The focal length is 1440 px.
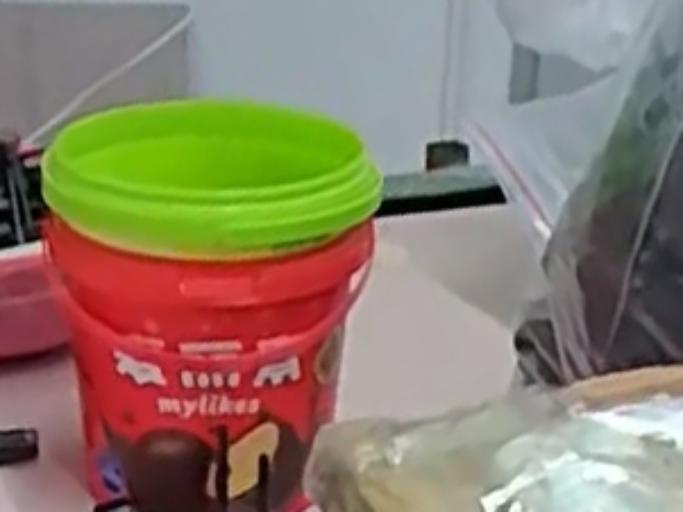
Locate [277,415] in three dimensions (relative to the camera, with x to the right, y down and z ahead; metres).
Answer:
(-0.026, 0.065, 0.584)

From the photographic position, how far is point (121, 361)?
22.19 inches

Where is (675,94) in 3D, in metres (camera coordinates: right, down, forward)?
(0.105, -0.051, 0.469)

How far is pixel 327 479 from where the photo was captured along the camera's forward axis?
388mm

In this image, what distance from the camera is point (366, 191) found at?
57.0 cm

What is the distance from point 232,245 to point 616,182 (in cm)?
14.1

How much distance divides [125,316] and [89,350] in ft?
0.095

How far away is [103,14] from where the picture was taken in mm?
1913

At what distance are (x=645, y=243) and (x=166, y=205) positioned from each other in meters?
0.174

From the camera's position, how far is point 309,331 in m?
0.573

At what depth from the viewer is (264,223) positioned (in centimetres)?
54.3

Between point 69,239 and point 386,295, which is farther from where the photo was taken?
point 386,295

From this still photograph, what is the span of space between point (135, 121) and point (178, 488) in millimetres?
164

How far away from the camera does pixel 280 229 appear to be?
548 millimetres

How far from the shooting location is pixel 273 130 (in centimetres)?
65.9

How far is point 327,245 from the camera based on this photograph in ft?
1.839

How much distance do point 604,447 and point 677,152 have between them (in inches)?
5.54

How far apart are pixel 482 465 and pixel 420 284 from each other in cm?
52.7

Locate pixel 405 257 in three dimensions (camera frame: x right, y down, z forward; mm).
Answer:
(39, 1, 901)
